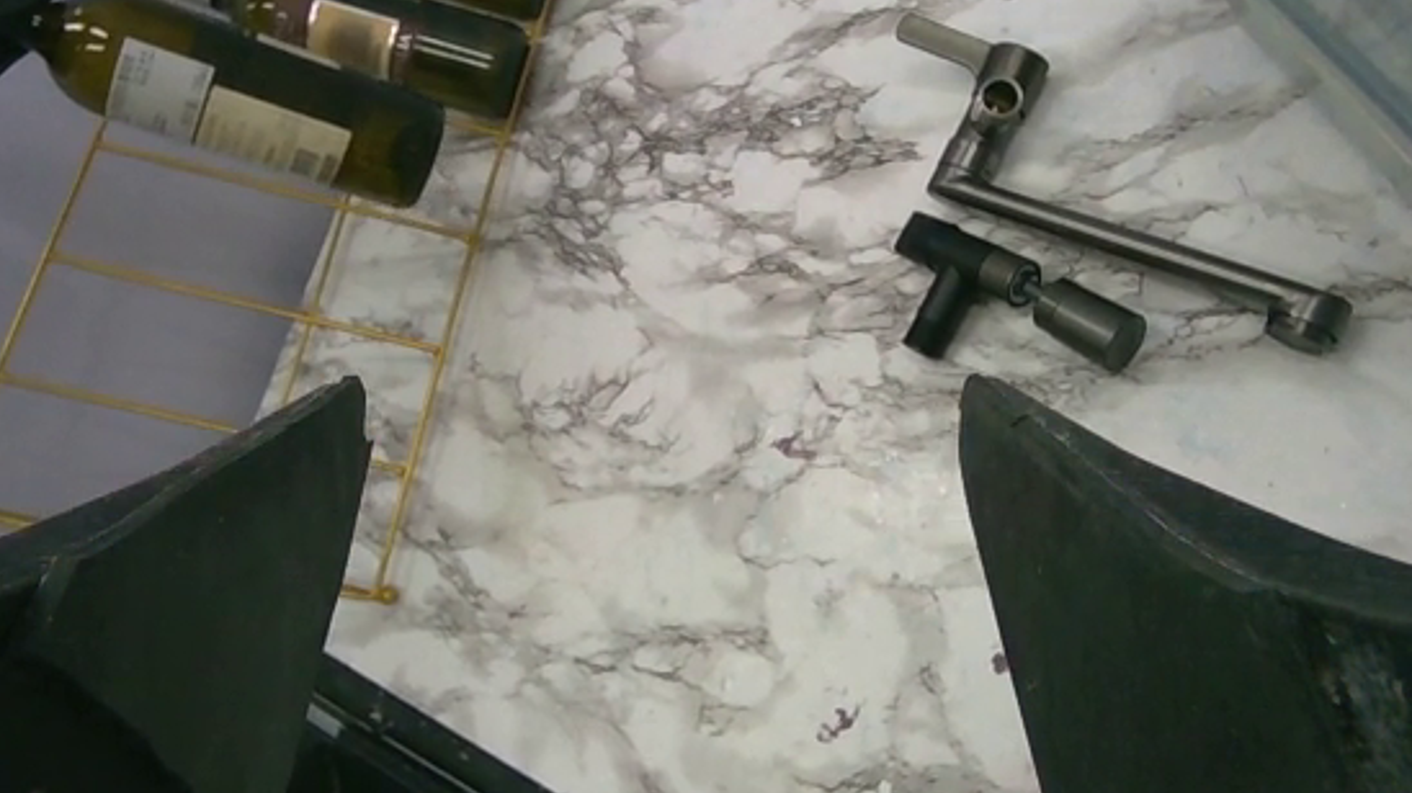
Does the wine bottle at pixel column 166, row 70 or the rack sit farther from the camera?
a) the wine bottle
b) the rack
=> b)
Before I do anything, I need to know how wide the wine bottle at pixel column 166, row 70 is.
a) 6.6 cm
b) 10.5 cm
=> a)
Work out how far the wine bottle at pixel column 166, row 70 is from the rack at pixel column 310, row 317.
a) 19.4 cm
b) 34.5 cm
c) 10.9 cm
=> b)
